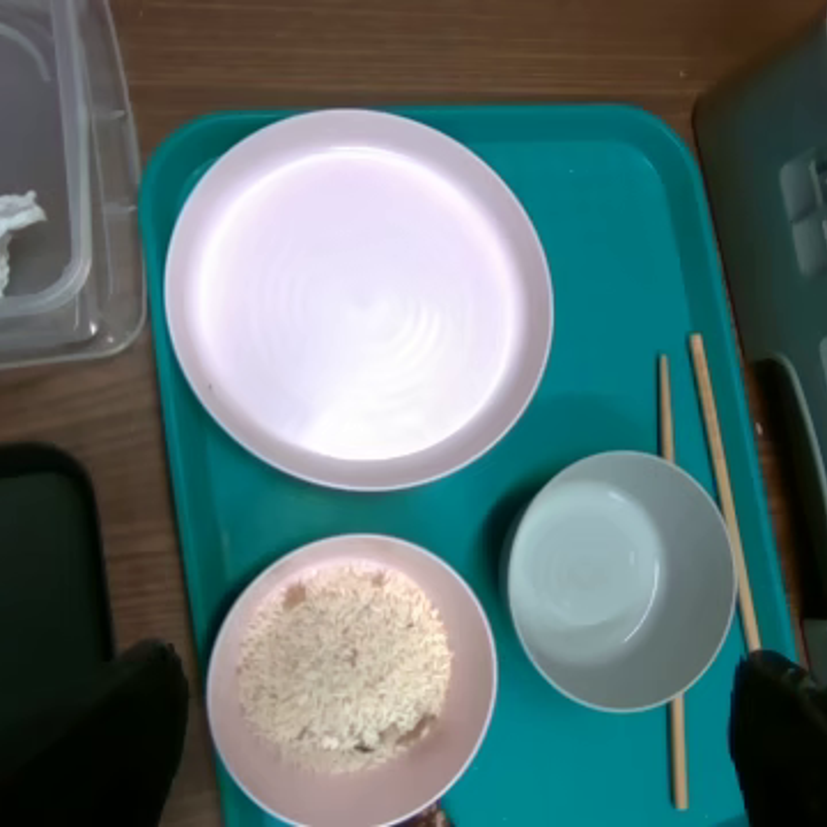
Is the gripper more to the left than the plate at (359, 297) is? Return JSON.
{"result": false}

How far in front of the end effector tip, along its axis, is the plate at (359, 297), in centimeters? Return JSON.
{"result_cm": 28.8}

